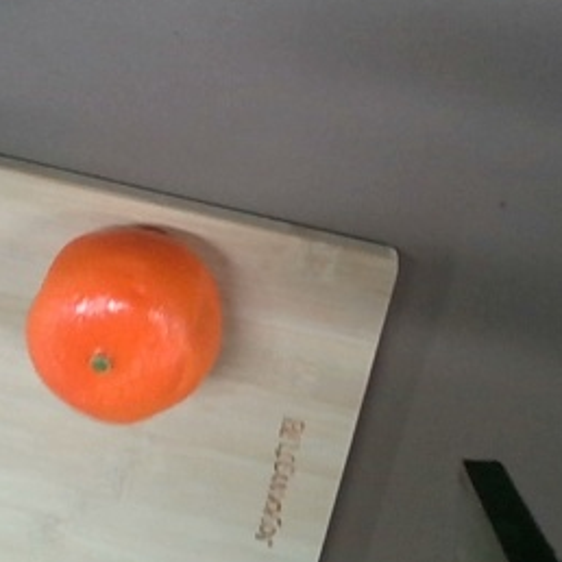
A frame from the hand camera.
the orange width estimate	2.9 in
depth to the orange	12.0 in
